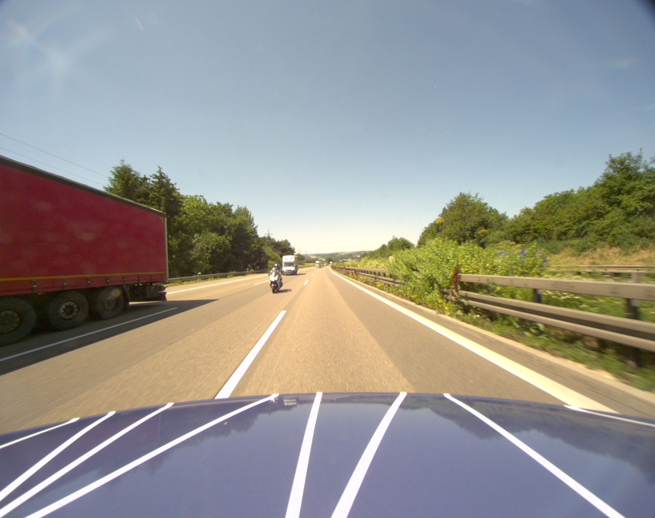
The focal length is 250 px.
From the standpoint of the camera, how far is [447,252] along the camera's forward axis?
754cm

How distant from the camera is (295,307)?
9878 millimetres

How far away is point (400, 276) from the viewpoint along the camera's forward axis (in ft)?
36.1

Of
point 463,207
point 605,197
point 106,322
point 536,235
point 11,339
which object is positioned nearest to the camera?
point 11,339

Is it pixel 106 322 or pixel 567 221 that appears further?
pixel 567 221

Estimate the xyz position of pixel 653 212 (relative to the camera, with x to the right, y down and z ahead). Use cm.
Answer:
(3152, -442, 2528)

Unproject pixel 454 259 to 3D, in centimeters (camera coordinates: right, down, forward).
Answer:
(367, 3, 732)

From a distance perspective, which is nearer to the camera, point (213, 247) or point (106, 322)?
point (106, 322)

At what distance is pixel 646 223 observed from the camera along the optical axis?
2307cm

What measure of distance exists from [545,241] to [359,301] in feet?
118

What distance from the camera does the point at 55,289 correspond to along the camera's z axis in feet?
19.5

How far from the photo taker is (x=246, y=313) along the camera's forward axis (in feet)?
28.7

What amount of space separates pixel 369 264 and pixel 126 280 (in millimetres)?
18025

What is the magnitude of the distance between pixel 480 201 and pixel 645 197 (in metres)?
36.3

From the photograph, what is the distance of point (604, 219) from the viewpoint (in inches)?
1090

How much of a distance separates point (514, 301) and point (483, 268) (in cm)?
119

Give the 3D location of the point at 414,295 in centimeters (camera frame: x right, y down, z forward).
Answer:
(291, 125, 842)

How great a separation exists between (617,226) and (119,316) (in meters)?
40.0

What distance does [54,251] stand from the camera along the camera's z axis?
5.99 meters

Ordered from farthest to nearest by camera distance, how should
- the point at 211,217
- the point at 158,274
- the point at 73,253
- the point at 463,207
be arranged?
the point at 463,207, the point at 211,217, the point at 158,274, the point at 73,253

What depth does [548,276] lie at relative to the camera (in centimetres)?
626

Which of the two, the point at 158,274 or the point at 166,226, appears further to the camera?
the point at 166,226

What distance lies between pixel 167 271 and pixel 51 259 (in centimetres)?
473
